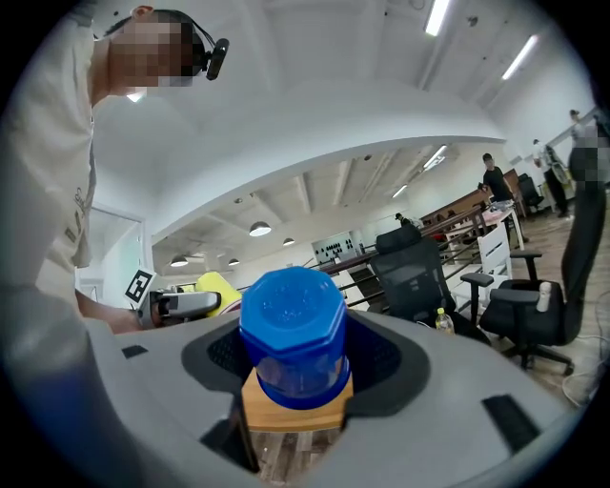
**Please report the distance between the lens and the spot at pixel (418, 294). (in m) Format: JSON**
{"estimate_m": 0.835}

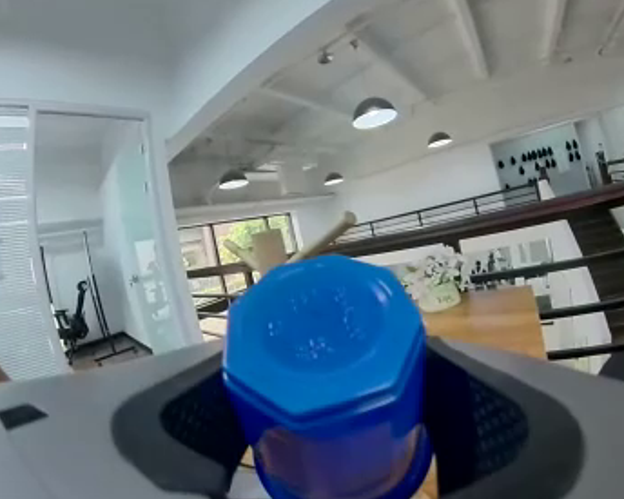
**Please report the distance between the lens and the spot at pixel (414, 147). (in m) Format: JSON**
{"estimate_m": 5.820}

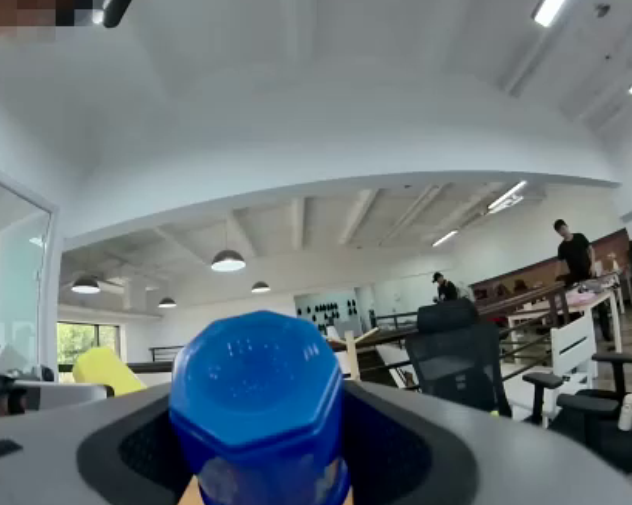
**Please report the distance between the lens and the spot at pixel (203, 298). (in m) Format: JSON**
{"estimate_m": 6.241}

